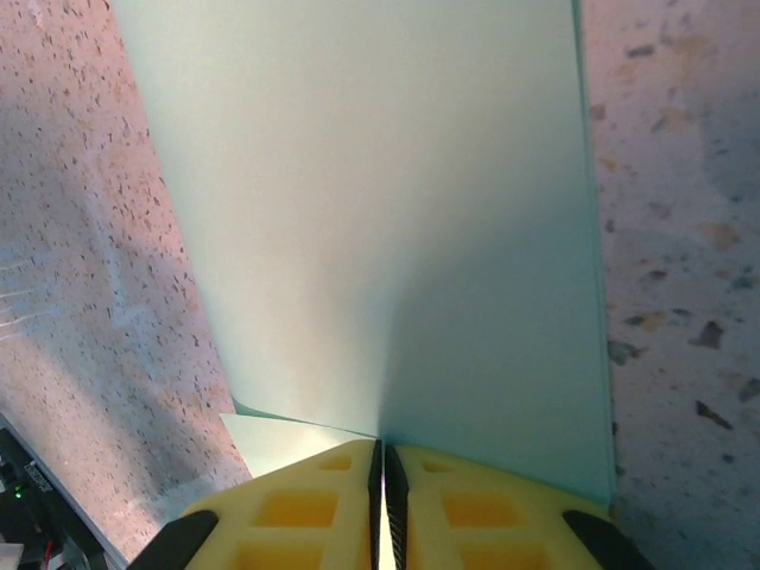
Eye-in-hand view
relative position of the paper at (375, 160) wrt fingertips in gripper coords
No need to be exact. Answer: Left by 0 cm, up by 6 cm, forward by 1 cm
